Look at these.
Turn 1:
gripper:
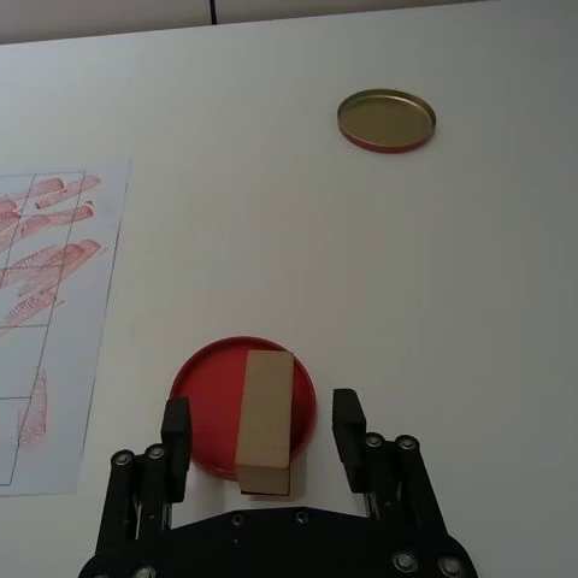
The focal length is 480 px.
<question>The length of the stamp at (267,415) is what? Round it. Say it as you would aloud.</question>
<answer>five centimetres</answer>
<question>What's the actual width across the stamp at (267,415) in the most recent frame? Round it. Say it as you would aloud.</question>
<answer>two centimetres</answer>
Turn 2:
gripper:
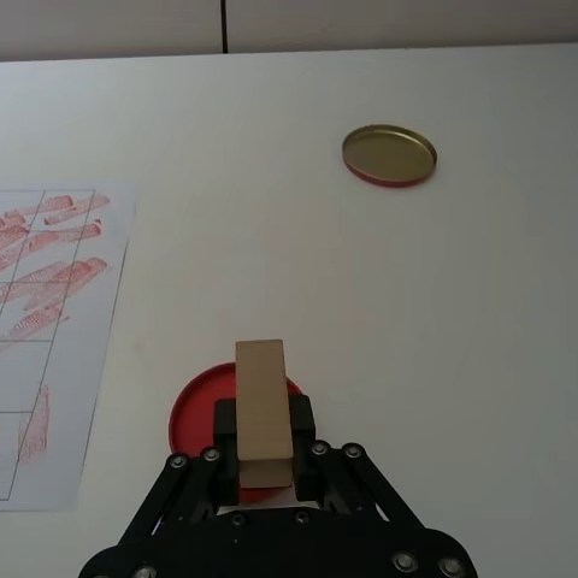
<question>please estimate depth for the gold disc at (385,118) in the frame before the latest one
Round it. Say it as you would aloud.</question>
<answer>thirty-three centimetres</answer>
